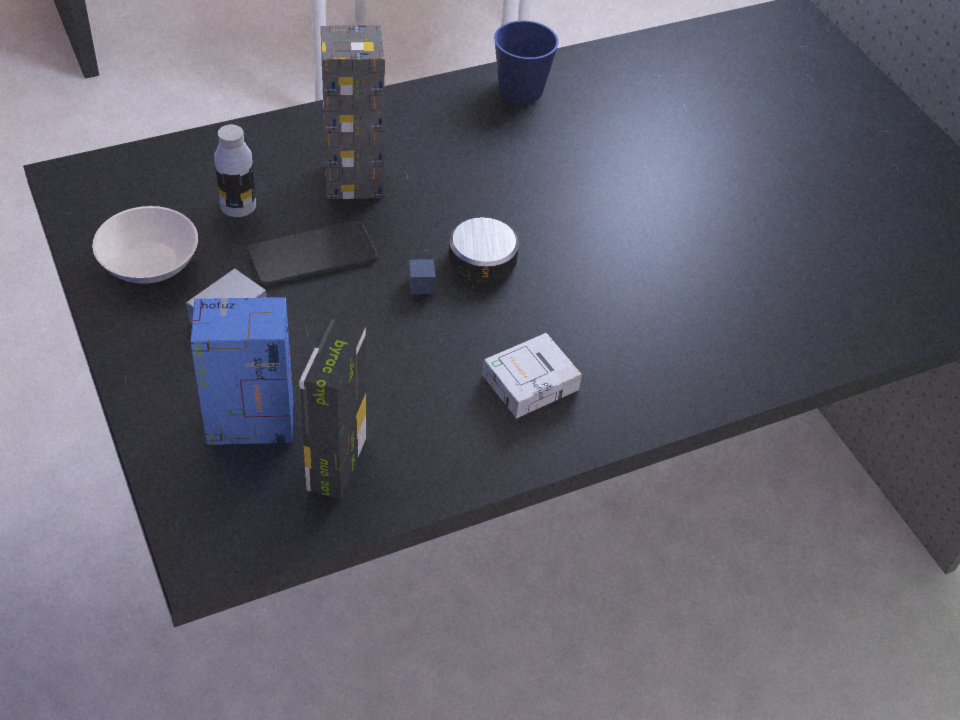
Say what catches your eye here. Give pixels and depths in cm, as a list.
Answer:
- box [243, 369]: 130.0 cm

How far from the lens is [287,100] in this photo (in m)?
2.809

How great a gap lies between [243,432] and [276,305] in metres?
0.160

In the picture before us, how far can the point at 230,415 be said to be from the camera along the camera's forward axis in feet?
4.442

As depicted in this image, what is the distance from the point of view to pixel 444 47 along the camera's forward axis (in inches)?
116.98

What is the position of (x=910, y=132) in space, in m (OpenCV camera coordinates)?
(0.607, -0.321, 1.822)

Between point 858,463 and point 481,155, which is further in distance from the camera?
point 858,463

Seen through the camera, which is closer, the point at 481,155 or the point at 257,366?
the point at 257,366

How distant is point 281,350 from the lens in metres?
1.283

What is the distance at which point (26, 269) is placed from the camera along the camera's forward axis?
2430mm

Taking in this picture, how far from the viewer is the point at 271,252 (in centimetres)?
157.4

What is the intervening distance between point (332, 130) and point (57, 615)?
2.955 ft

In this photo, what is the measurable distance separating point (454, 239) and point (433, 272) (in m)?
0.058

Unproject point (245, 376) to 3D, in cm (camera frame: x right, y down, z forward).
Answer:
(-23.7, 1.7, 130.9)

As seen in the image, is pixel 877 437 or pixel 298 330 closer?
pixel 298 330

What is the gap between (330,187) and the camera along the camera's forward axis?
164.0cm

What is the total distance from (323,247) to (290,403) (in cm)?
28.4

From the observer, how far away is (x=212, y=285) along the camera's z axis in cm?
149.6
